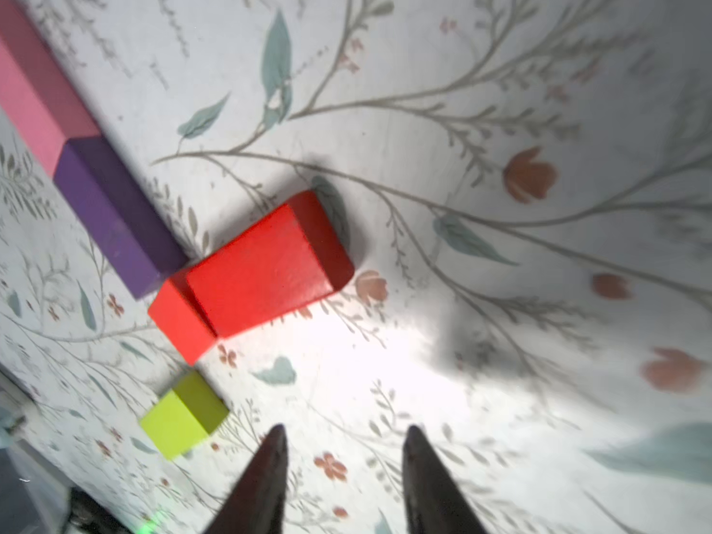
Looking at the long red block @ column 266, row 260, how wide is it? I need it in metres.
0.027
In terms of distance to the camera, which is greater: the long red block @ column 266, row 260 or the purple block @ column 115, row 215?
purple block
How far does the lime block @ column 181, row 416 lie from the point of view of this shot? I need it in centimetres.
16.4
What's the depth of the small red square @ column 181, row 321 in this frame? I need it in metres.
0.133
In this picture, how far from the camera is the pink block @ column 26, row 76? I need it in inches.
4.8
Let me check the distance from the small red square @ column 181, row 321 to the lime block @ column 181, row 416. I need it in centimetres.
6.1
